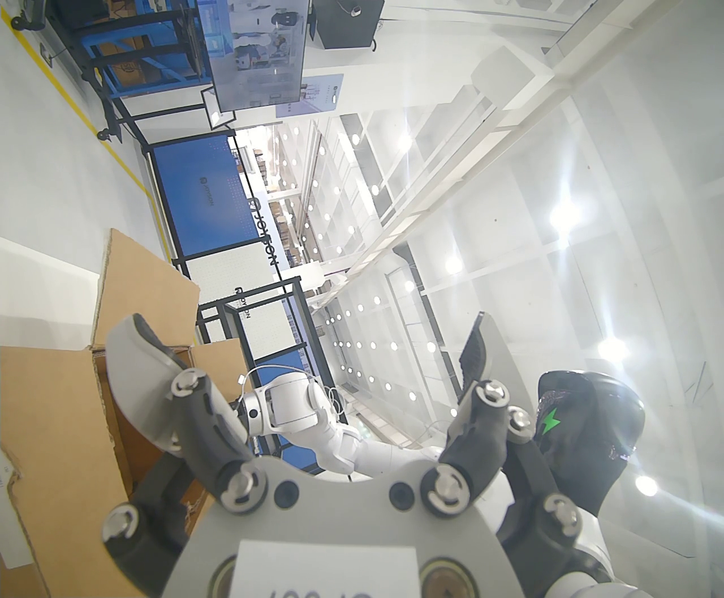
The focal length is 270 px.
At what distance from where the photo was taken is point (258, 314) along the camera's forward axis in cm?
333.1

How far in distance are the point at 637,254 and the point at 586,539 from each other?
5.007 meters

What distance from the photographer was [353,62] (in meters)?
3.120

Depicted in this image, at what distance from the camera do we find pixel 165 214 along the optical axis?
3052 millimetres

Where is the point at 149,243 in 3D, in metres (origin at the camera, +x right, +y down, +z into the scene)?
(-1.856, -0.573, 2.485)

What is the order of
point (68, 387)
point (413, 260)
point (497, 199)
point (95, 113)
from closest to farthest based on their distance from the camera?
point (68, 387)
point (95, 113)
point (497, 199)
point (413, 260)

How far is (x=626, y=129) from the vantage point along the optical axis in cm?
346.7

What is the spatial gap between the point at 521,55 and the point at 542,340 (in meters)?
4.266

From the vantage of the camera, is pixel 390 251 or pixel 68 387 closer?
pixel 68 387

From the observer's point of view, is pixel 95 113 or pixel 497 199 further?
pixel 497 199

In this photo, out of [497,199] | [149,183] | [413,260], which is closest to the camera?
[149,183]

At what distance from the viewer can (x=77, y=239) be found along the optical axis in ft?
4.748

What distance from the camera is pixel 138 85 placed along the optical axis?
2.264 meters

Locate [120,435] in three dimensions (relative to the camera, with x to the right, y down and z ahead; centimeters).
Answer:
(-40.7, 23.7, 46.5)

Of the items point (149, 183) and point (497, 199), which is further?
point (497, 199)

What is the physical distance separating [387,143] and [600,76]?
348.7 cm

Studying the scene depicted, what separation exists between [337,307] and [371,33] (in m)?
5.402

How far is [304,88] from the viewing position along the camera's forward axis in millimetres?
3172

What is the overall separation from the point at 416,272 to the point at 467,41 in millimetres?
4018

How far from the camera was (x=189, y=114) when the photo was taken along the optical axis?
2928mm

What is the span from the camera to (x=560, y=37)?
358.0cm

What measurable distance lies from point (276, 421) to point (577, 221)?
5.275m

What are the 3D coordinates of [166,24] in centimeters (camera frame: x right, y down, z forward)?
(-128.0, -199.6, 172.8)
